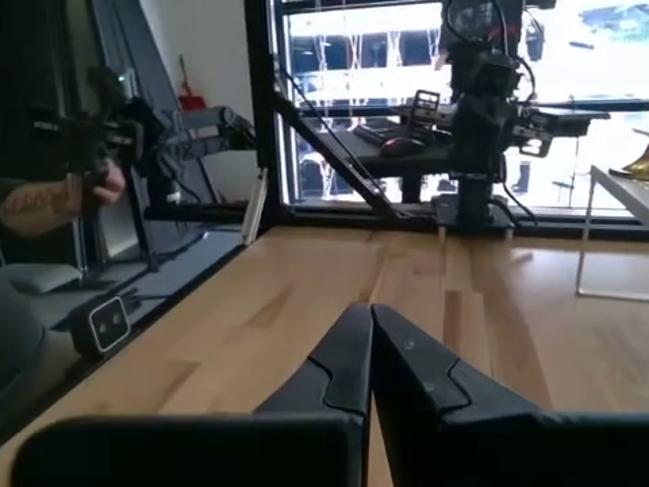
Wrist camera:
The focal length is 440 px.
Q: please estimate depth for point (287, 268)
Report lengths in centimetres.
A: 63.6
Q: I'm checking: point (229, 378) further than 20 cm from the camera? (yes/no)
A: Yes.
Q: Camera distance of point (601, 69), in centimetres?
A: 276.9
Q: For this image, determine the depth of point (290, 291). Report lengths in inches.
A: 22.2
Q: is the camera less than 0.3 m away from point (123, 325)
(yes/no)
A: No.
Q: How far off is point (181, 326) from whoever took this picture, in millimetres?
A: 493
